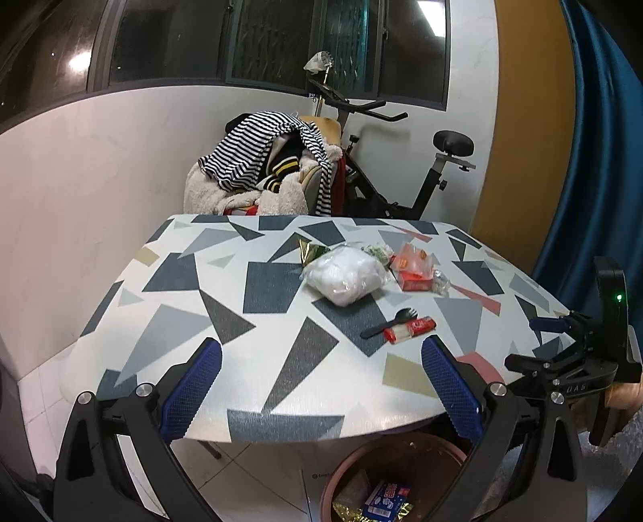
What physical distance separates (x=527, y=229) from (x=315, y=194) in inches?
30.64

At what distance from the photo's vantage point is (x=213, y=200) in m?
0.90

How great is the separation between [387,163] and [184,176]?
1.16 metres

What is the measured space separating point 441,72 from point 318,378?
1.67 meters

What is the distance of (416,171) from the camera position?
4.300 ft

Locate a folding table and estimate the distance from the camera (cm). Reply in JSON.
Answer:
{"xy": [281, 361], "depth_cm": 27.6}

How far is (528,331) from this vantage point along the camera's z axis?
0.32m

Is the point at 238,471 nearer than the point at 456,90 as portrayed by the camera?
Yes

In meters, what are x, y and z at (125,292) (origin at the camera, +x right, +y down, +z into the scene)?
(-0.343, 0.046, 0.336)

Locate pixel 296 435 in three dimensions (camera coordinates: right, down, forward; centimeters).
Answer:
(-2.3, 16.7, 20.2)

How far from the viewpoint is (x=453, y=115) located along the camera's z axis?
1.05 meters

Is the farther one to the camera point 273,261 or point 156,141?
point 156,141

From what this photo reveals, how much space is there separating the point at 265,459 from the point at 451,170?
155.6 cm

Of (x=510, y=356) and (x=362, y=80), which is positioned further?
(x=362, y=80)

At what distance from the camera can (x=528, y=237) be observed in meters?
0.63

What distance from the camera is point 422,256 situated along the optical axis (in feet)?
1.34

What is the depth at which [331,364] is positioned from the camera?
10.99 inches

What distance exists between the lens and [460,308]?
38.0 cm

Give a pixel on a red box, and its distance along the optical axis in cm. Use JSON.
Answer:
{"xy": [414, 271], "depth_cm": 41.7}

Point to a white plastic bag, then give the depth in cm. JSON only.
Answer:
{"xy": [346, 277], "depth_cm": 35.5}

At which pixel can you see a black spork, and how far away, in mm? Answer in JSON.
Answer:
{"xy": [388, 323], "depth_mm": 341}
